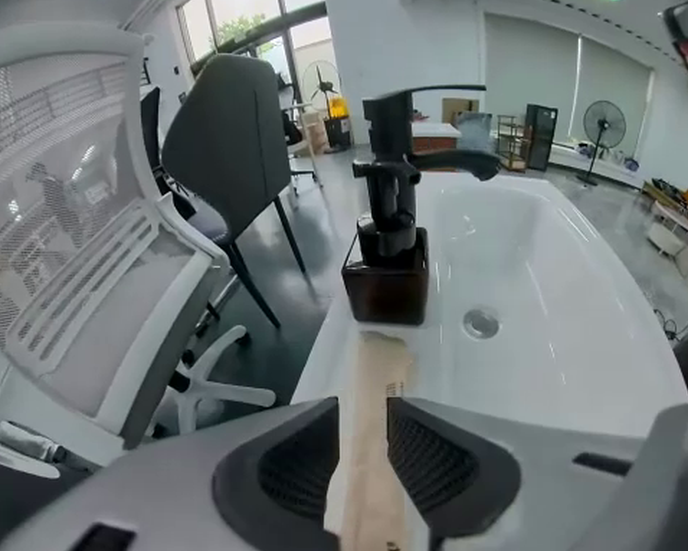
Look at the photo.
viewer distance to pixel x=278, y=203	813 mm
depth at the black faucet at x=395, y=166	128 mm
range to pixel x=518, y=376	228 mm
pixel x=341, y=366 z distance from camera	172 mm
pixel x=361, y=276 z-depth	165 mm
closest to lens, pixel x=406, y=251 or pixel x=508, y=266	pixel x=406, y=251
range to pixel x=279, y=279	1037 mm
